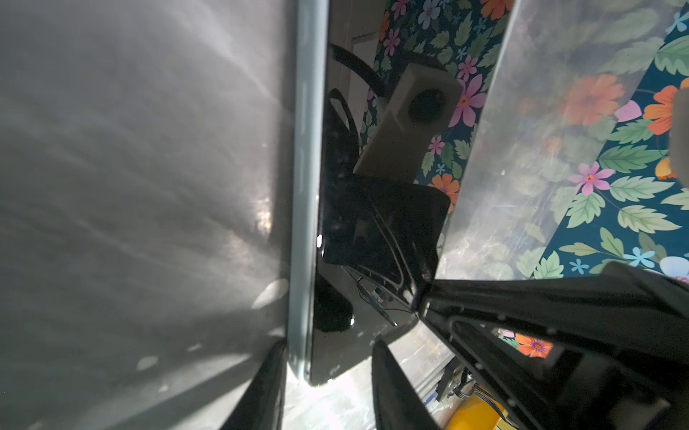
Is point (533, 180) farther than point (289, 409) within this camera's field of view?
Yes

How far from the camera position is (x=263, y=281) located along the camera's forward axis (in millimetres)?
78

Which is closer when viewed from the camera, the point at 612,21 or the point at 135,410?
the point at 135,410

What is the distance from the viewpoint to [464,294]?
0.348 ft

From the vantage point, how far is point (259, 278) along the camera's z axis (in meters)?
0.076

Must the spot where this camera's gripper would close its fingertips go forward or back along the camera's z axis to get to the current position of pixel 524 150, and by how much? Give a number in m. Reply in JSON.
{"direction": "forward", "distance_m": 0.087}

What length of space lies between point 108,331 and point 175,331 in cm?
1.4

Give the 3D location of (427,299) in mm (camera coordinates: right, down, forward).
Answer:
(43, 34, 107)

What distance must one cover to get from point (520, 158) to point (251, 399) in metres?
0.220

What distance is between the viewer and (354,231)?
8.2 cm

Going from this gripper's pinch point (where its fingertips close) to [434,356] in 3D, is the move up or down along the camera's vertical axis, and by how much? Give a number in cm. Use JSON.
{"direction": "down", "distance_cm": 9.4}

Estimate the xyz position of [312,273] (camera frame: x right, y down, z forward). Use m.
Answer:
(-0.006, 0.017, 0.079)

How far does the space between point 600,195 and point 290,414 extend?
0.688 meters

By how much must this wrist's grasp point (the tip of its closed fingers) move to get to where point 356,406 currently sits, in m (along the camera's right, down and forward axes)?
(0.020, 0.081, 0.085)

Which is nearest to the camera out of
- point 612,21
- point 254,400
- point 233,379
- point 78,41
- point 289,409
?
point 78,41

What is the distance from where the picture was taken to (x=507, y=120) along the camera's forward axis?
0.141m

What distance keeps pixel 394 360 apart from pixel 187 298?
0.068 meters

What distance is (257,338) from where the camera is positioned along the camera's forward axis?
0.283 feet

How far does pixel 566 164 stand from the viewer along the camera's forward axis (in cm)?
29.5

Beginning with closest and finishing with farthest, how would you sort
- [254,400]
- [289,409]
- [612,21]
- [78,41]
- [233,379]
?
[78,41] < [254,400] < [233,379] < [289,409] < [612,21]

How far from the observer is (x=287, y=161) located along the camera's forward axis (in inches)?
2.59

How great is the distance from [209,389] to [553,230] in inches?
24.84

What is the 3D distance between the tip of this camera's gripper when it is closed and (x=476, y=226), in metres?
0.148

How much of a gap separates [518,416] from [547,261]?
63.0 cm

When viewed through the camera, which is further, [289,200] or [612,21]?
[612,21]

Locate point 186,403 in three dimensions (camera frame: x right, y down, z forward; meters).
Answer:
(-0.047, 0.057, 0.078)

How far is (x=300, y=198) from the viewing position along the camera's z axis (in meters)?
0.069
